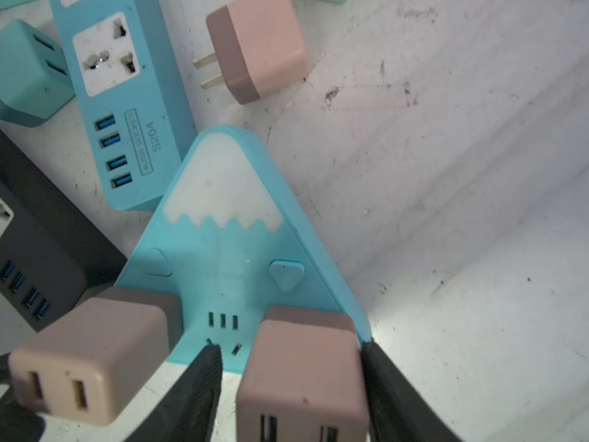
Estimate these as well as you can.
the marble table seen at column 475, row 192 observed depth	5.6 inches
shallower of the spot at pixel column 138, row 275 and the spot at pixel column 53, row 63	the spot at pixel column 138, row 275
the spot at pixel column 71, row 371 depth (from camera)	3.3 inches
